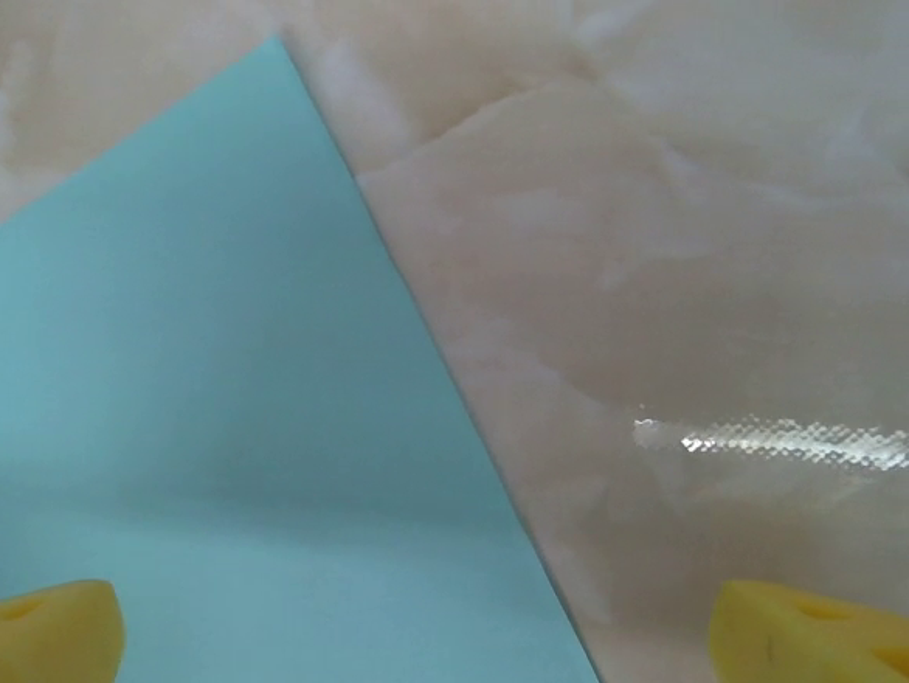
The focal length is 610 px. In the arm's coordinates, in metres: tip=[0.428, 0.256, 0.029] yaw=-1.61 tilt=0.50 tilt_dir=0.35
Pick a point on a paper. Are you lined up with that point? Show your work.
Paper: at (197, 466)
Where the gripper would land: (437, 571)
Gap right in the image ≈ -0.048 m
Gap up in the image ≈ 0.019 m
Image right, in the arm's axes = (cos(yaw), sin(yaw)) = (cos(-1.61), sin(-1.61)) = (-0.039, -0.999)
Image up, in the arm's axes = (-sin(yaw), cos(yaw)) = (0.999, -0.039)
Move = gap right × image right + gap up × image up = -0.048 × (-0.039, -0.999) + 0.019 × (0.999, -0.039) = (0.021, 0.047) m
New position = tip + move = (0.428, 0.256) + (0.021, 0.047) = (0.449, 0.303) m
Length of the move = √(0.021² + 0.047²) = 0.051 m
Lined up (within 0.02 m)? 0.051 ≥ 0.02, so no
